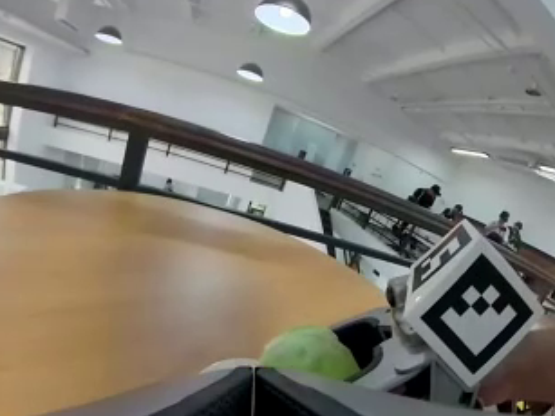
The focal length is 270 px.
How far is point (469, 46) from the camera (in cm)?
310.6
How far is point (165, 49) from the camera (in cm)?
553.7
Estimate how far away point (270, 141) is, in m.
6.355
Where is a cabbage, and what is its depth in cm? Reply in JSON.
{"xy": [310, 355], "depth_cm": 19.6}
